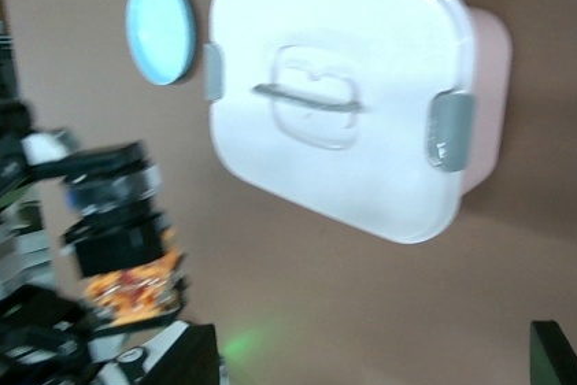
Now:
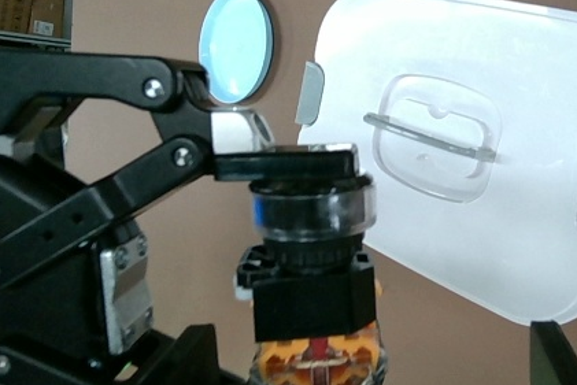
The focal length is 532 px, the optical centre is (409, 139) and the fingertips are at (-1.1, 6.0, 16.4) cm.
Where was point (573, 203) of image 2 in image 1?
[421, 139]
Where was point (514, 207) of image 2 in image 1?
[381, 148]
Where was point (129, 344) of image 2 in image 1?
[7, 295]
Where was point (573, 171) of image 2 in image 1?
[418, 113]
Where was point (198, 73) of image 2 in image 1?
[16, 105]
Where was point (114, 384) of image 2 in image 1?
[2, 319]
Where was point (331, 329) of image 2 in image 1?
[131, 263]
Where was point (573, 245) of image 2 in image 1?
[428, 174]
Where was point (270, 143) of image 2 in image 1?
[75, 150]
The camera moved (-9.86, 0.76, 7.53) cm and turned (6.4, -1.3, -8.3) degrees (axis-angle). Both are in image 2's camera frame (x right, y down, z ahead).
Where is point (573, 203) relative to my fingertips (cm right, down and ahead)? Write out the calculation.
In image 1: (421, 139)
Lens distortion: small
Without the rotation = (421, 139) rotated by (-6.4, 1.3, 8.3) degrees = (429, 201)
Parallax in x = 429 - 573 = -144 px
Pixels from centre = 429 - 409 = 20 px
Depth = (focal length * move right - pixels from centre * move ahead) / parallax = (532 * (-9.86) - 20 * 7.53) / (-144) = (-5245.52 - 150.6) / (-144) = -5396.12 / (-144) = 37.5 cm
Right of the camera = (x - centre x) * depth / focal length = (573 - 409) * 37.5 / 532 = 11.6 cm
Down from the camera = (y - centre y) * depth / focal length = (203 - 139) * 37.5 / 532 = 4.5 cm
From the fingertips = (right, down, depth) - fingertips = (11.6, 4.5, 37.5) - (-1.1, 6.0, 16.4) = (12.7, -1.5, 21.1) cm
Is that point where the fingertips would close? no
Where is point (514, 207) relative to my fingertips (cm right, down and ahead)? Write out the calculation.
In image 1: (381, 148)
Lens distortion: small
Without the rotation = (381, 148) rotated by (-6.4, 1.3, 8.3) degrees = (388, 204)
Parallax in x = 388 - 514 = -126 px
Pixels from centre = 388 - 409 = -21 px
Depth = (focal length * move right - pixels from centre * move ahead) / parallax = (532 * (-9.86) - (-21) * 7.53) / (-126) = (-5245.52 - (-158.13)) / (-126) = -5087.39 / (-126) = 40.4 cm
Right of the camera = (x - centre x) * depth / focal length = (514 - 409) * 40.4 / 532 = 8.0 cm
Down from the camera = (y - centre y) * depth / focal length = (207 - 139) * 40.4 / 532 = 5.2 cm
From the fingertips = (right, down, depth) - fingertips = (8.0, 5.2, 40.4) - (-1.1, 6.0, 16.4) = (9.1, -0.8, 24.0) cm
Is that point where the fingertips would close? no
